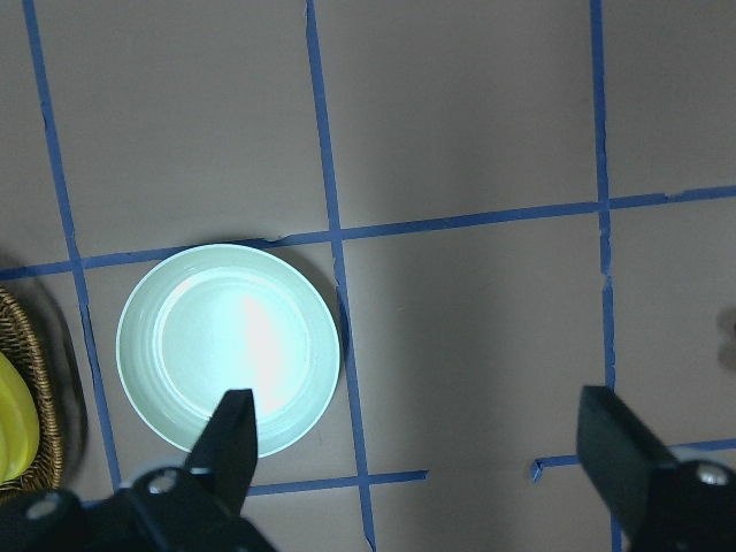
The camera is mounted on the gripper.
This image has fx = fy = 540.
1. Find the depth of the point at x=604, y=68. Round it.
Around 45 centimetres.
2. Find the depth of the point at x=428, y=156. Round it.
Around 47 centimetres.
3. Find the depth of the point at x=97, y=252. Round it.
Around 48 centimetres.
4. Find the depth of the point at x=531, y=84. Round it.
Around 46 centimetres.
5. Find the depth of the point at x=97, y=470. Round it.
Around 52 centimetres.
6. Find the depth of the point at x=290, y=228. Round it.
Around 48 centimetres.
